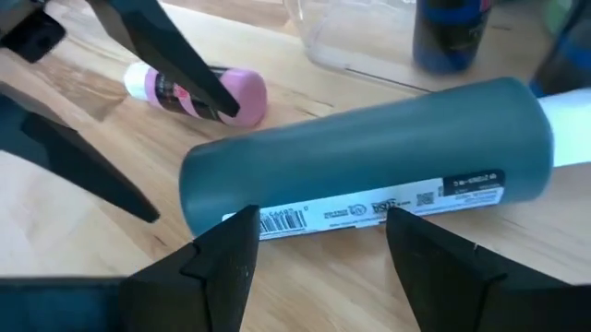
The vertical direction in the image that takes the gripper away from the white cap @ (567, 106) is down.
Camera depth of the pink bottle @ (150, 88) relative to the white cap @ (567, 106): farther.
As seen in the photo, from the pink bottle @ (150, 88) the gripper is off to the right.
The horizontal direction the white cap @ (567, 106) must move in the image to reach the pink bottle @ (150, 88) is left.
